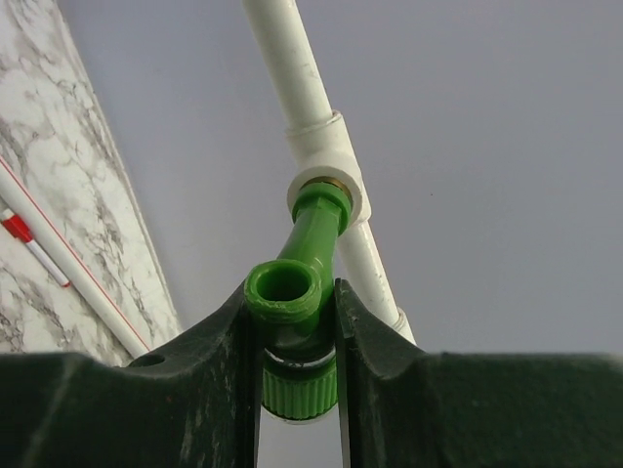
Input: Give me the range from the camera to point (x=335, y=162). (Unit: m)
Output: Relative to the camera, point (x=335, y=162) sits at a depth of 0.187 metres.
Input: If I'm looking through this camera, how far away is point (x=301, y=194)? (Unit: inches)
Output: From where the picture was taken, point (x=301, y=194) is about 6.9 inches away.
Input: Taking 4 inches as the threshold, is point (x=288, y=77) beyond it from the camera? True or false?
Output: True.
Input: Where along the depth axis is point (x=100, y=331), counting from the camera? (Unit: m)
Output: The distance between the lens and point (x=100, y=331) is 0.515 metres.
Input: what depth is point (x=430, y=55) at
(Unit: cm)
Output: Point (x=430, y=55) lies at roughly 58.2 centimetres from the camera.
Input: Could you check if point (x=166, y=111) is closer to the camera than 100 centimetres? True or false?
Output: True.
